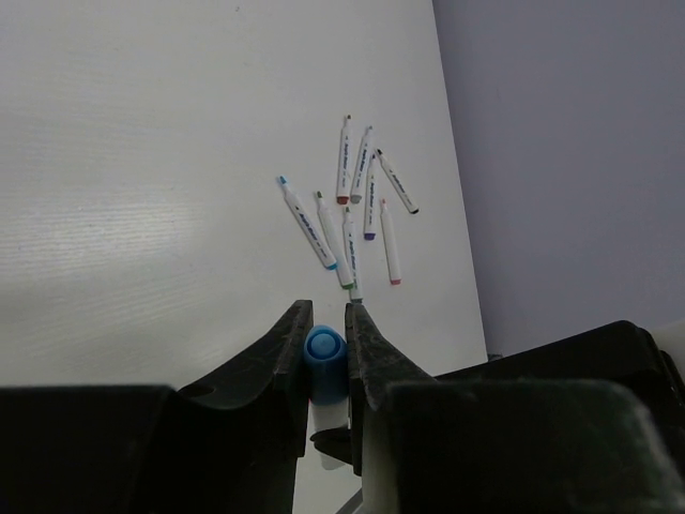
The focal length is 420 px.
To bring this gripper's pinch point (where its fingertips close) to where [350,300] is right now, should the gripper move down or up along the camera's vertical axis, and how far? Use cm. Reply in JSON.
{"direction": "down", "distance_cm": 2.6}

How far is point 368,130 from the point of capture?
0.529m

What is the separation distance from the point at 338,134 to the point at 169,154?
0.218 meters

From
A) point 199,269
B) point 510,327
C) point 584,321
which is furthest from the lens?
point 510,327

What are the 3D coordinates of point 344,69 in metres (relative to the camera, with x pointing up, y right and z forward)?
(0.234, -0.002, 0.503)

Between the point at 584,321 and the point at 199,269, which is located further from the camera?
the point at 584,321

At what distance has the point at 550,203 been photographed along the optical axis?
709 millimetres

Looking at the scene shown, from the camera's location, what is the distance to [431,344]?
2.012ft

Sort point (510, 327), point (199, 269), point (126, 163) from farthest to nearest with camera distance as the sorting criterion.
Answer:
point (510, 327), point (199, 269), point (126, 163)

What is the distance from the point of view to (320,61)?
47.0cm

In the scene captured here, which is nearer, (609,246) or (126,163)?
(126,163)

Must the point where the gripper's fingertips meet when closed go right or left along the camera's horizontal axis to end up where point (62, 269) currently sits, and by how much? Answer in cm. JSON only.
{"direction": "left", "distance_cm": 16.9}

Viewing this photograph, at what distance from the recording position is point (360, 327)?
0.369 feet

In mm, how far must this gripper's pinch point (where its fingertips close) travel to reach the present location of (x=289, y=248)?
265

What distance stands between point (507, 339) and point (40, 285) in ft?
2.455

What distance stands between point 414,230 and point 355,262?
0.521 feet

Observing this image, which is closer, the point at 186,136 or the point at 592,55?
the point at 186,136

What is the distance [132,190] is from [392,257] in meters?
0.328

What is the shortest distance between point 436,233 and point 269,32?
1.221 feet

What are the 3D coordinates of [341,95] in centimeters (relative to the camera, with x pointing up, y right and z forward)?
(19.9, -0.4, 49.6)

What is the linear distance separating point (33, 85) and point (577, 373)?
0.331 m

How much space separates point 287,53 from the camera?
0.430m

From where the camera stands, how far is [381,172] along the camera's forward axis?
0.546m

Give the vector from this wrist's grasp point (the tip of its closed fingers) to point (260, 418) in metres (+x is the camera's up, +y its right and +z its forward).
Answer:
(-0.006, -0.006, -0.091)

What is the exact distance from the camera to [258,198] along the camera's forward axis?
0.384 meters

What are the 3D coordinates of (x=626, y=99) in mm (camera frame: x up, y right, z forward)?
(246, 421, 620)

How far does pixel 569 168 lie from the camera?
26.84 inches
